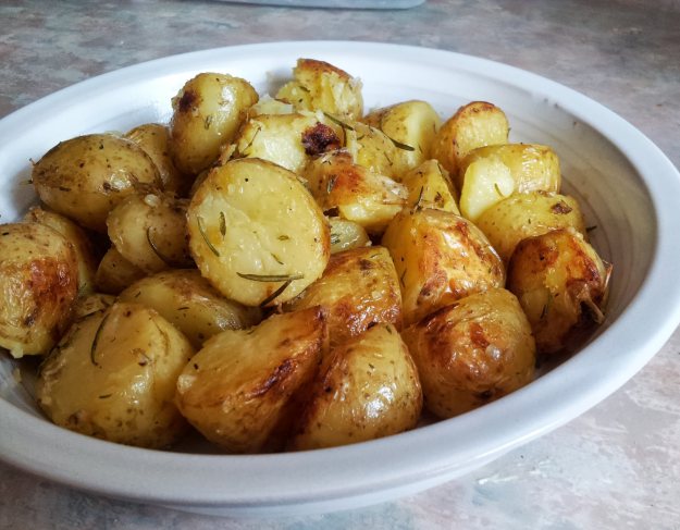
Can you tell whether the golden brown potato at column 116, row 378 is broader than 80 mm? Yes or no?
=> no
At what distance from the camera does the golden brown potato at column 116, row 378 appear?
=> About 12.4 in from the camera.
